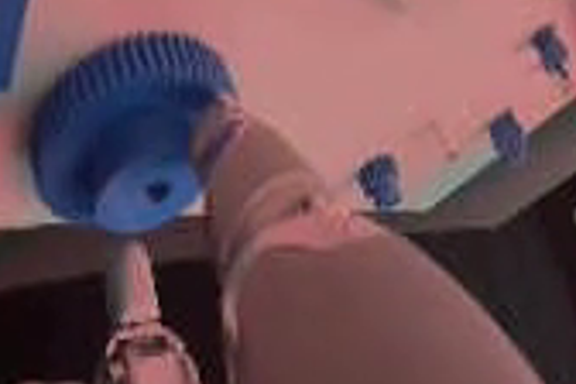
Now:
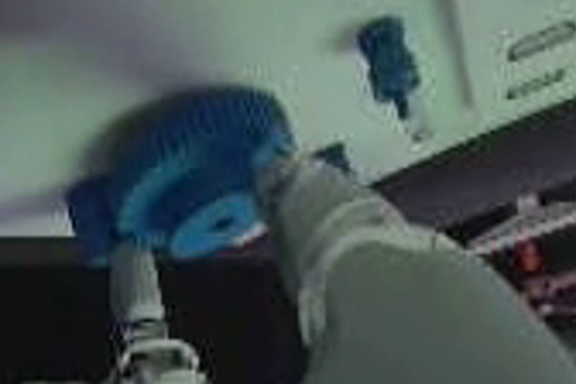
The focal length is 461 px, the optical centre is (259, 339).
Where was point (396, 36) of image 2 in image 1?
[553, 32]
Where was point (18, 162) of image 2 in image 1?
[349, 145]
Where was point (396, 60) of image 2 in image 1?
[555, 45]
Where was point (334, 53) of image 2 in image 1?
[518, 51]
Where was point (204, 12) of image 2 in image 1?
[468, 42]
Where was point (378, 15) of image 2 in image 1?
[542, 24]
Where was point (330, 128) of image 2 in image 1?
[508, 99]
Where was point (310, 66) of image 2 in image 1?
[505, 61]
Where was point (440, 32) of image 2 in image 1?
[572, 24]
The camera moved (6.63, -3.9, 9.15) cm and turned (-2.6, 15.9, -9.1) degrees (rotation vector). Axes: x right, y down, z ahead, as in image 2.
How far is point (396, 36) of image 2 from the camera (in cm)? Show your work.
Same point in image 1: (553, 32)
Lens distortion: too large to triangulate
Depth ≈ 11.1 cm
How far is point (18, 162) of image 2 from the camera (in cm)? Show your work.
Same point in image 1: (349, 145)
Lens distortion: too large to triangulate
Depth ≈ 12.0 cm
